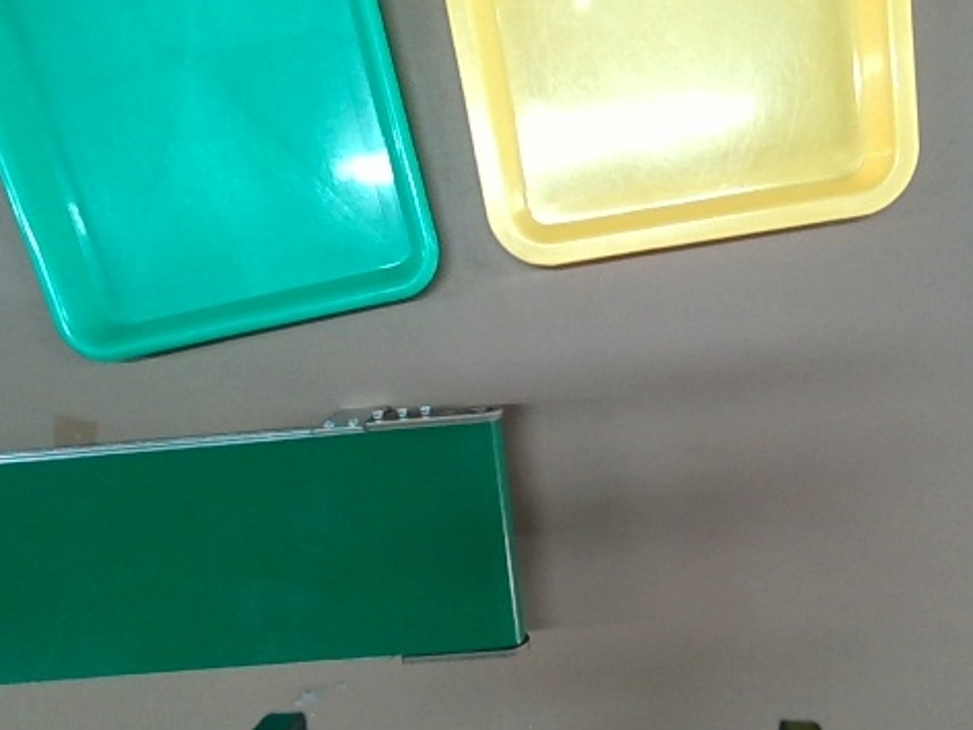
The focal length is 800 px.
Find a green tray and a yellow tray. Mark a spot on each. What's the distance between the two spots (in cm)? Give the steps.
Green tray: at (192, 116), depth ~ 49.9 cm
Yellow tray: at (664, 95), depth ~ 49.5 cm
Difference in the image plane ~ 29.8 cm
Depth difference = 49.9 - 49.5 = 0.4 cm
Distance = sqrt(difference in the image plane**2 + depth difference**2) = sqrt(29.8**2 + 0.4**2) = 29.8 cm
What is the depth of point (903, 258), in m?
0.523
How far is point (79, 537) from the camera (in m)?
0.496
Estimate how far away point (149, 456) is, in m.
0.484
